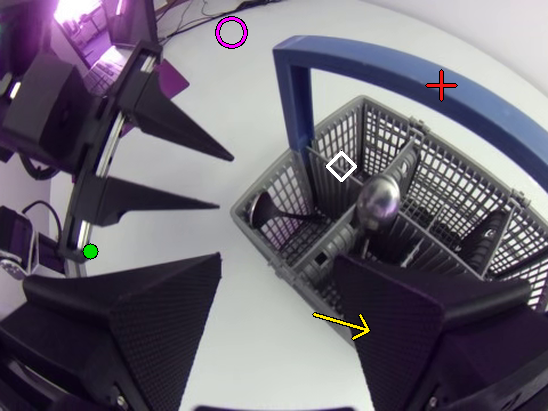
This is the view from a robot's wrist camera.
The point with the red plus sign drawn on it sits 6 centimetres from the camera.
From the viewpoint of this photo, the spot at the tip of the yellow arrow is 8 centimetres away.
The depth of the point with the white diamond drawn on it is 25 centimetres.
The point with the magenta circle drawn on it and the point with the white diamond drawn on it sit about 57 centimetres from each other.
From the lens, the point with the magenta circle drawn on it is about 58 centimetres away.
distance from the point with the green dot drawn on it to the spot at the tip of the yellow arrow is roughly 17 centimetres
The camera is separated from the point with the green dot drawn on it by 15 centimetres.
